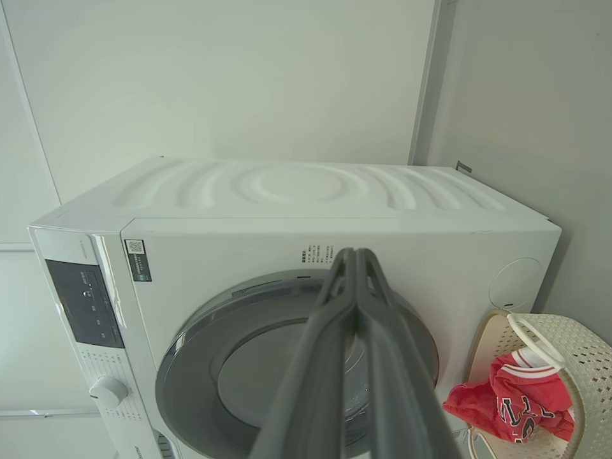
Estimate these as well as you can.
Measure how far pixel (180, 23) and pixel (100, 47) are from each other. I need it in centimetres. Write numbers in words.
seventeen centimetres
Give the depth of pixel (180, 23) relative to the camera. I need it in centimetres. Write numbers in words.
sixty-seven centimetres
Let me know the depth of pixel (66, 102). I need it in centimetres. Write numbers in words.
seventy-two centimetres
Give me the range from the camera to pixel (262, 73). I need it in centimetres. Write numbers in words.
seventy centimetres
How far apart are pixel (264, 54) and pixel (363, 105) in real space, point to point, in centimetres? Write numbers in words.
twenty-five centimetres
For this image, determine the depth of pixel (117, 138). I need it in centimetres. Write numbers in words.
seventy-five centimetres
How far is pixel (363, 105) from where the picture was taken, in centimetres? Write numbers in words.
seventy-five centimetres
